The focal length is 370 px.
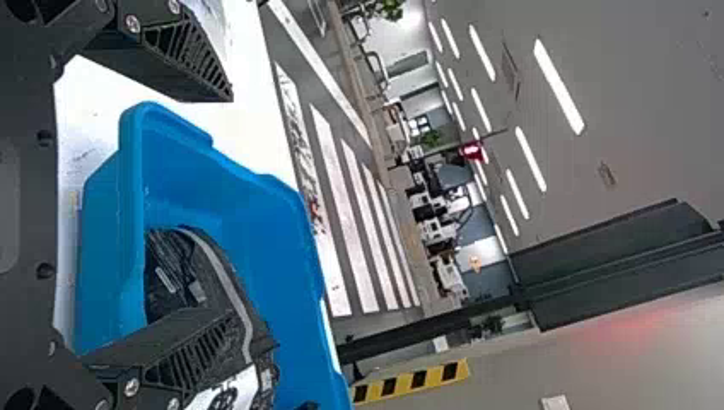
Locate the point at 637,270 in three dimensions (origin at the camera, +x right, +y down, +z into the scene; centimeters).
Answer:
(102.8, 25.7, 139.9)

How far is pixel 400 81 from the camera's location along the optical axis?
8577 millimetres

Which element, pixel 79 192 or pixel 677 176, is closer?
pixel 79 192

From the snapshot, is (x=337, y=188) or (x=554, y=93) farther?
(x=554, y=93)

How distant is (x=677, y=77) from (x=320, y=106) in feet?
10.71

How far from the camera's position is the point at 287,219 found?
420mm

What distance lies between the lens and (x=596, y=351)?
196.9cm

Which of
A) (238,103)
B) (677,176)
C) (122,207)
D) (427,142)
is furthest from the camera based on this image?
(427,142)

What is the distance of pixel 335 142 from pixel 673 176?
323.4 centimetres

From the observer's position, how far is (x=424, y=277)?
713.2 cm

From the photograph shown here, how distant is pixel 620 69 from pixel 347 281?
292.3 centimetres

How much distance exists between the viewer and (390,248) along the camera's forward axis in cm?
538.3

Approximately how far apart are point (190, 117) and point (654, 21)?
10.711 ft

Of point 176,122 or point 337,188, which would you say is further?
point 337,188

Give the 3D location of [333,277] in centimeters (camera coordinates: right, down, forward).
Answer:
(-26.1, 57.1, 285.1)

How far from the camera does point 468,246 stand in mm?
10388

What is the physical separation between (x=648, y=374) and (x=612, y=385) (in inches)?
7.02

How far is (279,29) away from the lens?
151.45 inches

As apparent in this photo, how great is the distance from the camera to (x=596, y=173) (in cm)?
424.0

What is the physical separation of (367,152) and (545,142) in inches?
114.68

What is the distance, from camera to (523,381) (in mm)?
2034

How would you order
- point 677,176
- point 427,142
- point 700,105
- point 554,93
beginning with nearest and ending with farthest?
1. point 700,105
2. point 677,176
3. point 554,93
4. point 427,142

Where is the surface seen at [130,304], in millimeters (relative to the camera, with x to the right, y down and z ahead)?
(-120, 51, 186)
